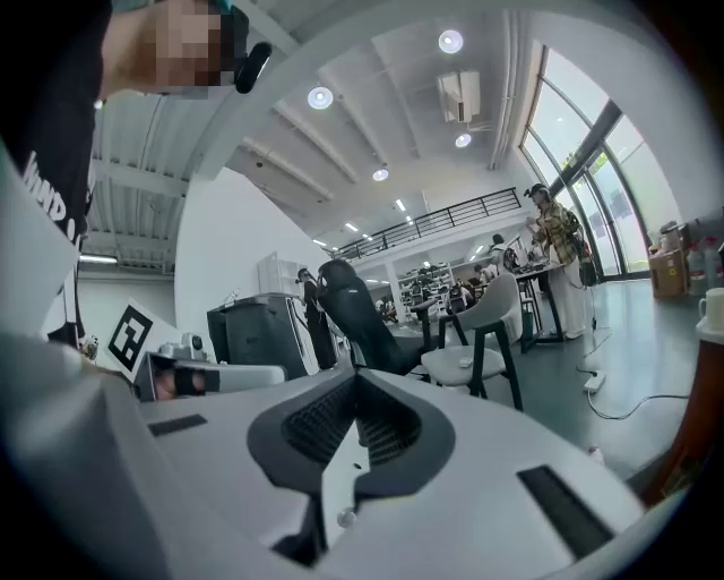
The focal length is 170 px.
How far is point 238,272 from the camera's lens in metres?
2.059

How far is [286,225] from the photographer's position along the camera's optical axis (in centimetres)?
331.9

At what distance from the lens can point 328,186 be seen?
5.809 m

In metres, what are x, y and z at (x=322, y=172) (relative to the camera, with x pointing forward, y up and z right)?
(5.232, 3.940, -1.296)

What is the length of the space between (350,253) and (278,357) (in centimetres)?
606.5

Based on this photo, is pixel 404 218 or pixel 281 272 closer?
pixel 281 272

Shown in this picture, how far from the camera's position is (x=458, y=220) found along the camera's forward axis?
4905mm

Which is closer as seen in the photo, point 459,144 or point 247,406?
point 247,406

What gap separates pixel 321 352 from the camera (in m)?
2.306

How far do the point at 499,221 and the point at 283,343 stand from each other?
6.228 meters

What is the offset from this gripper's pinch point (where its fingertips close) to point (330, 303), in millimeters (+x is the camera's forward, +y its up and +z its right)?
(880, -42, -165)

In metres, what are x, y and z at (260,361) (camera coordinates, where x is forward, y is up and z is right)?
(1.123, -0.564, -0.748)

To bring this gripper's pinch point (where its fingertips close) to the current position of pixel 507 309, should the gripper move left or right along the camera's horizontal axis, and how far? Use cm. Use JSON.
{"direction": "right", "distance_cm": 67.5}

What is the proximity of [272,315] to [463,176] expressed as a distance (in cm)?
680.5

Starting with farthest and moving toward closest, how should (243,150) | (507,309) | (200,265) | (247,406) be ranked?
(243,150) → (200,265) → (507,309) → (247,406)

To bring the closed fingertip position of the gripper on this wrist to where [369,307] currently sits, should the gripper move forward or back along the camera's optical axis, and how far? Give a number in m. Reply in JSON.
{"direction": "forward", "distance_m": 0.769}

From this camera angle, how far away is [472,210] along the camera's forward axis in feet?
15.350

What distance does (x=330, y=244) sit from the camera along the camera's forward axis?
24.777 ft

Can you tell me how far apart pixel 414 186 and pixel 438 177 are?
89.7cm

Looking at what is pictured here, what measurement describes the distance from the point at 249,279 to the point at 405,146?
19.524ft

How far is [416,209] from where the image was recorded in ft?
19.742

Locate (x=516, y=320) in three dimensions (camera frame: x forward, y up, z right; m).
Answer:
(0.525, -0.129, 0.605)

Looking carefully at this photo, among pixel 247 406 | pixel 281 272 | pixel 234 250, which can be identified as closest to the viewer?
pixel 247 406

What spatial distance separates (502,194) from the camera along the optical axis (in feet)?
13.874

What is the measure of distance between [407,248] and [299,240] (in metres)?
3.585

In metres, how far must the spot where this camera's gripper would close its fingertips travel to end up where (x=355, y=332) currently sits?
0.889

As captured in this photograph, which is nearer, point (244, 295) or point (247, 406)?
point (247, 406)
